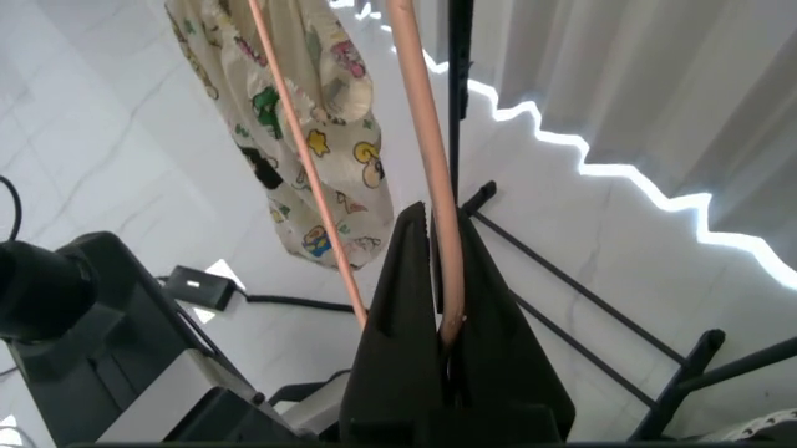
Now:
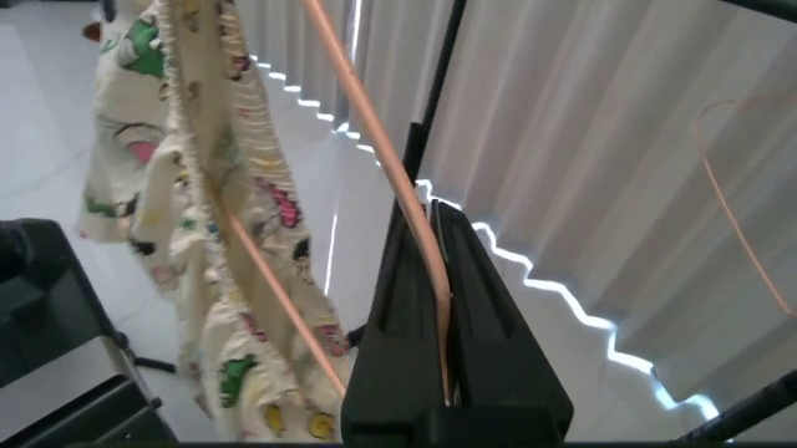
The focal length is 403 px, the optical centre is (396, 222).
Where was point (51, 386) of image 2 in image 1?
[160, 408]
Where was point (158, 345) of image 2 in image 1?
[261, 281]
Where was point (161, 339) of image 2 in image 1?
[261, 275]
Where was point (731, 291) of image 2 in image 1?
out of view
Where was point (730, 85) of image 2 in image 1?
out of view
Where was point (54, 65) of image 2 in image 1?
[72, 28]
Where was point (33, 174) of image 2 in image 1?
[101, 149]
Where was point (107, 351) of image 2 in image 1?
[198, 364]
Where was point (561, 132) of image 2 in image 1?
out of view
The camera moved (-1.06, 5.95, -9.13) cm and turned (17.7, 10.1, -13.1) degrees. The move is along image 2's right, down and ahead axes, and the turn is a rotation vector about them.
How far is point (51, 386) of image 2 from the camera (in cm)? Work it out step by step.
In image 1: (160, 408)
Lens distortion: too large to triangulate
Estimated depth ≈ 34.1 cm
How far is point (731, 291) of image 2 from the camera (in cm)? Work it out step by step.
In image 1: out of view, so can't triangulate
Estimated depth ≈ 102.1 cm
